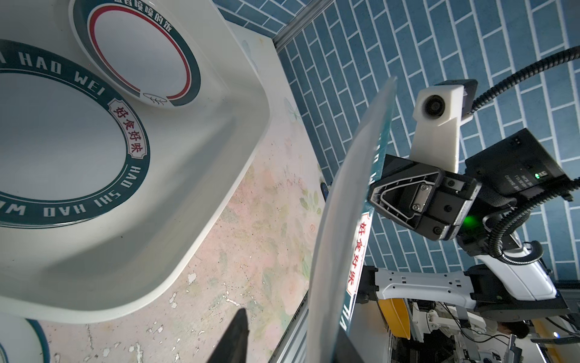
[INFO] point (220, 85) depth value (cm): 44.4
[INFO] point (148, 261) camera depth (cm): 26.1
[INFO] the red-ringed plate located at (141, 57) observed depth (cm): 33.3
[INFO] point (439, 43) distance to camera (cm): 55.9
[INFO] point (298, 302) depth from viewpoint (cm): 51.6
[INFO] point (402, 288) depth (from camera) (cm): 49.0
[INFO] direct distance point (439, 43)–the red-ringed plate located at (141, 57) (cm): 72.4
[INFO] point (446, 215) distance from lens (cm): 20.4
